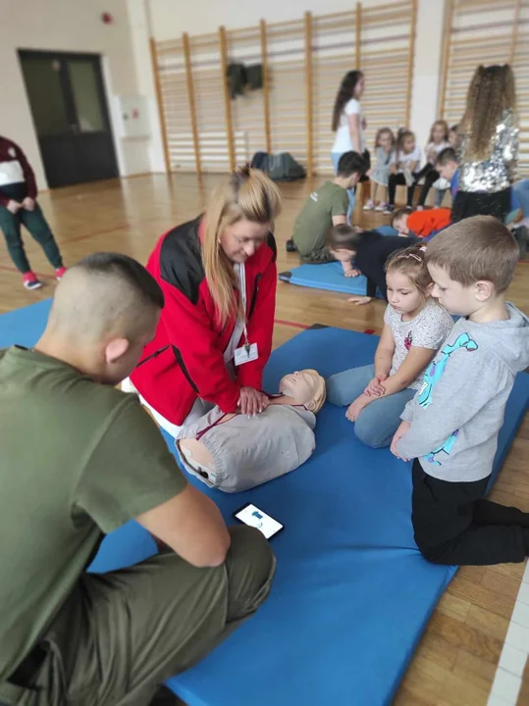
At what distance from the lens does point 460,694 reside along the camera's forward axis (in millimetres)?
1146

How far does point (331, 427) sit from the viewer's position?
2.01m

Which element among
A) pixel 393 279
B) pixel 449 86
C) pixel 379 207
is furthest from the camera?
pixel 449 86

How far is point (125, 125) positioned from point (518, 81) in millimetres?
7183

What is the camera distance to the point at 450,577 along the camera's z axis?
139 cm

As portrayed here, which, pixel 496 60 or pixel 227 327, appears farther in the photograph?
pixel 496 60

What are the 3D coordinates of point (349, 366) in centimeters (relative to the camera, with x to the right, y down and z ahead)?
(42, 6, 244)

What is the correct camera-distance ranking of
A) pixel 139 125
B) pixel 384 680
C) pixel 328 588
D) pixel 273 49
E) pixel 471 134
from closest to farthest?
pixel 384 680 → pixel 328 588 → pixel 471 134 → pixel 273 49 → pixel 139 125

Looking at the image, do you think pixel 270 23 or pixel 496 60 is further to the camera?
pixel 270 23

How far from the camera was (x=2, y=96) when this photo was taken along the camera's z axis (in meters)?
8.12

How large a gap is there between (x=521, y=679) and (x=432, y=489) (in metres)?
0.46

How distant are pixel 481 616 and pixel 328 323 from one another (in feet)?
6.44

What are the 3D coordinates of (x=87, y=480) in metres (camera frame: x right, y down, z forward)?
(-0.28, 0.20, 0.79)

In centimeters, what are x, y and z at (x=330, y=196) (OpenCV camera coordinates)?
(51, -122, 391)

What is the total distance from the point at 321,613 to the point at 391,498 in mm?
478

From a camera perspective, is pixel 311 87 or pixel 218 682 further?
pixel 311 87

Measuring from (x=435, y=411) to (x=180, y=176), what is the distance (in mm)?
10038

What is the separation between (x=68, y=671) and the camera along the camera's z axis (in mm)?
938

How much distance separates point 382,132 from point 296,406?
5493 mm

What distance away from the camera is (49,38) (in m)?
8.58

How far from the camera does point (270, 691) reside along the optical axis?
1.12 metres

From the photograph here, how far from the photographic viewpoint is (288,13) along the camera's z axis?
26.9ft

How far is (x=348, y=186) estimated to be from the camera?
160 inches
